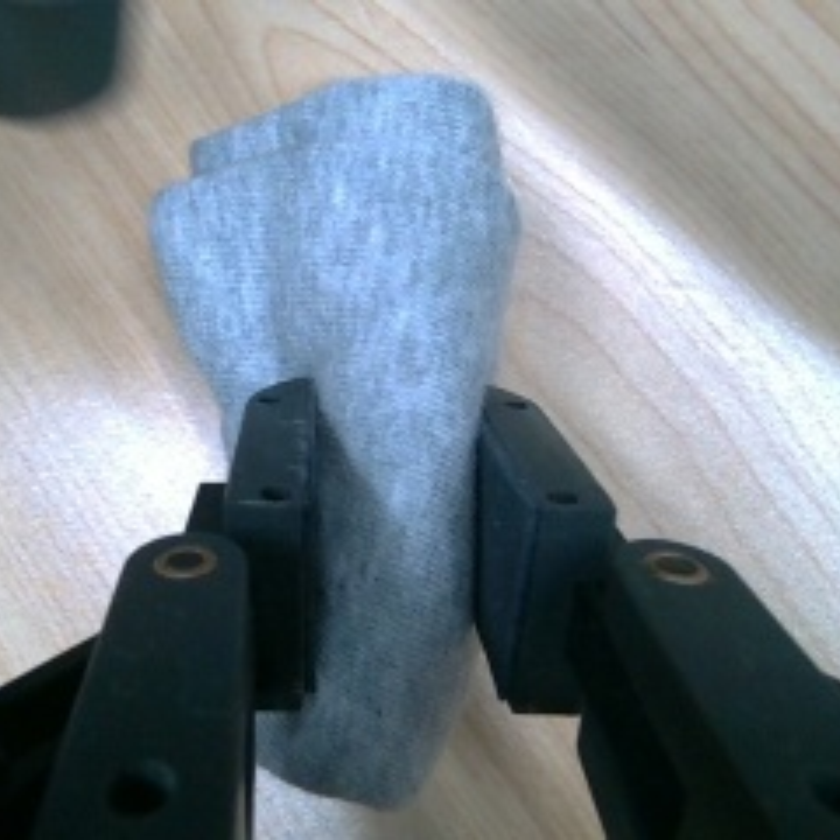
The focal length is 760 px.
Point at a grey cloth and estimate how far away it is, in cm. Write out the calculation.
Pixel: (334, 236)
Edge pixels: (308, 101), (440, 742)
Apparent span = √((440 - 308)² + (742 - 101)²) = 654 px
Actual span ≈ 7.7 cm
Depth = focal length · actual span / apparent span = 760 · 7.7 / 654 = 8.9 cm
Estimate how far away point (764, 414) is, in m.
0.115
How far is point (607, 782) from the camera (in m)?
0.066
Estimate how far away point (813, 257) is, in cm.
11.6
